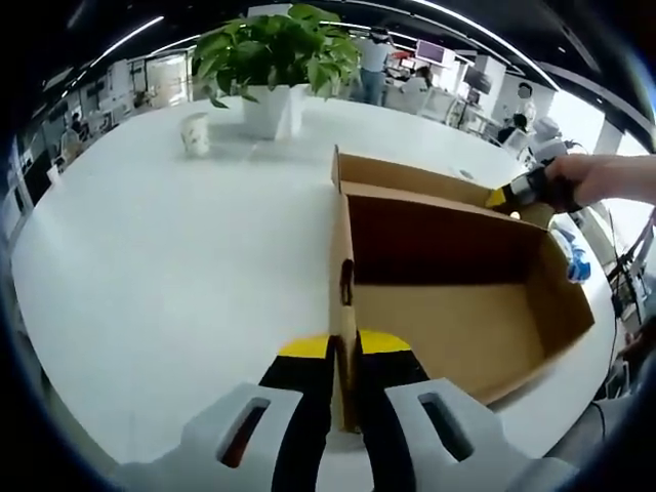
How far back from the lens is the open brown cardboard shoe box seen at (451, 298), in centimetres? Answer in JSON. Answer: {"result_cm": 20.0}
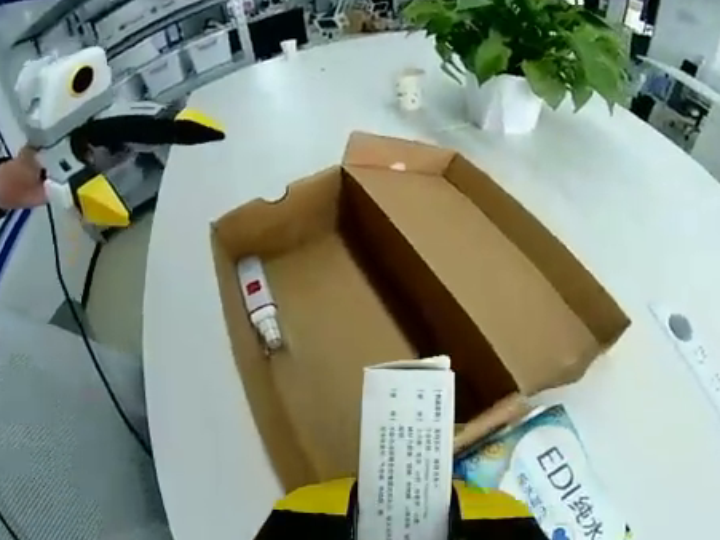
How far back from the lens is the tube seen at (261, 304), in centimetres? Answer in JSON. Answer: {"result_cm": 32.1}
